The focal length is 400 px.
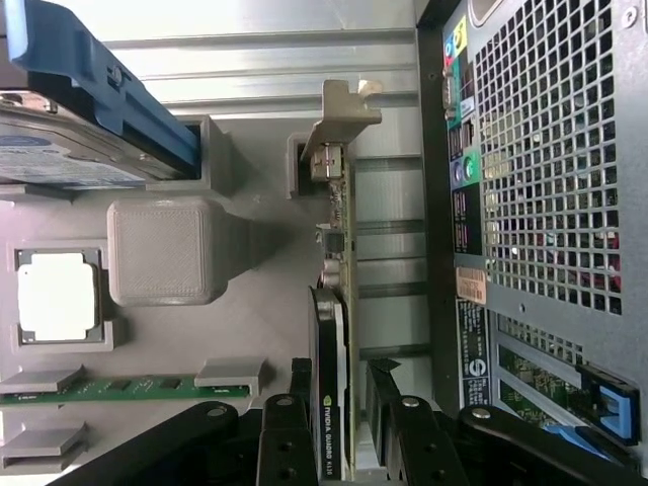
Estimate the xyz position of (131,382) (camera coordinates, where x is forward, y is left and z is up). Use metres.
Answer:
(0.235, 0.114, -0.080)

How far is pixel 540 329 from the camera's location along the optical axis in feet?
0.493

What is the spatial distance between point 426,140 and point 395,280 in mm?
88

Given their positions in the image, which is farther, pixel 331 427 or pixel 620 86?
pixel 331 427

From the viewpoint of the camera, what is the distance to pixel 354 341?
0.170m

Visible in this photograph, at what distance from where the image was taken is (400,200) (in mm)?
252

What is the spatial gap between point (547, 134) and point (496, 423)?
103 mm

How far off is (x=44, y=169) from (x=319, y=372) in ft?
0.483

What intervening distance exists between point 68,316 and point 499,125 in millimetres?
246

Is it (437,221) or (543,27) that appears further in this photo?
(437,221)

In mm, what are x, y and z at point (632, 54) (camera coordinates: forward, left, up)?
(101, -79, 49)

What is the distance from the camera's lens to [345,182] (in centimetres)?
16.2

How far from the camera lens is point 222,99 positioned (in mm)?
247

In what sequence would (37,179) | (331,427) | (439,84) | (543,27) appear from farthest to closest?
1. (439,84)
2. (37,179)
3. (331,427)
4. (543,27)

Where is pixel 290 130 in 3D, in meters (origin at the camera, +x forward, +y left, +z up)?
(0.244, 0.020, 0.072)

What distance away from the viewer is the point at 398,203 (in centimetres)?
25.2

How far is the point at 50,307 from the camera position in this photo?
0.224 metres

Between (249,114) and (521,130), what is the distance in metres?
0.159

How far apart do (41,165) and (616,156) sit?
0.206 meters

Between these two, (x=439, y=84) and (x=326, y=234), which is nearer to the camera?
(x=326, y=234)

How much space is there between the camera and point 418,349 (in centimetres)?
25.4

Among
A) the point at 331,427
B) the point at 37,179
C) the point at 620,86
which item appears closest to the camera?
the point at 620,86

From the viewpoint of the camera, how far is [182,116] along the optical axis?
201 millimetres
